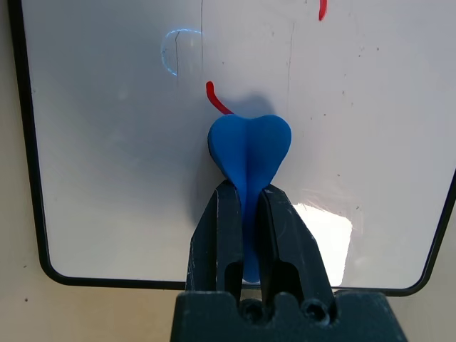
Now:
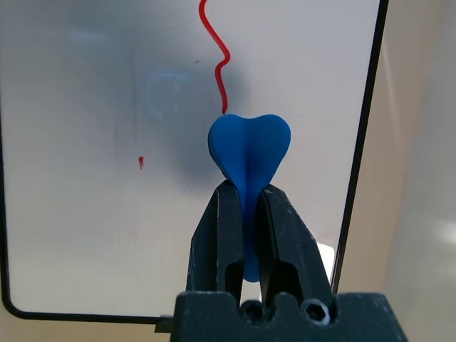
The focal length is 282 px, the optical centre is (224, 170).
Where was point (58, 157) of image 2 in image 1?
[96, 75]
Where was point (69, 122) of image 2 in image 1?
[110, 26]
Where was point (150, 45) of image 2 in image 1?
out of view
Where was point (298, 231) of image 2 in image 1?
on the gripper
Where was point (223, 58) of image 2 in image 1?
out of view
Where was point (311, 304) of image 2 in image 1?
on the gripper
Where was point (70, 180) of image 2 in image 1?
[114, 107]
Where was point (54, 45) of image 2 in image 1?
out of view
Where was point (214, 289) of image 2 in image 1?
on the gripper
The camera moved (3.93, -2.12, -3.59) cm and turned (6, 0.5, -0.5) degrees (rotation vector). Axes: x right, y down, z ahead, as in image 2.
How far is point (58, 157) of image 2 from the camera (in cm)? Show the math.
Same point in image 1: (96, 75)
Lens distortion: small
With the camera's turn undone = (96, 75) rotated by (-6, -0.5, 0.5) degrees = (97, 105)
Shift in y = 105 - 157 = -52 px
Pixels from centre = 105 - 170 = -65 px
Depth = (focal length * move down - pixels from centre * move ahead) / shift = (282 * (-2.12) - (-65) * (-3.59)) / (-52) = (-597.84 - 233.35) / (-52) = -831.19 / (-52) = 16.0 cm
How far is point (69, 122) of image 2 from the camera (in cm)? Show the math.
Same point in image 1: (110, 26)
Lens distortion: small
With the camera's turn undone = (110, 26) rotated by (-6, -0.5, 0.5) degrees = (114, 60)
Shift in y = 60 - 122 = -62 px
Pixels from centre = 60 - 170 = -110 px
Depth = (focal length * move down - pixels from centre * move ahead) / shift = (282 * (-2.12) - (-110) * (-3.59)) / (-62) = (-597.84 - 394.9) / (-62) = -992.74 / (-62) = 16.0 cm
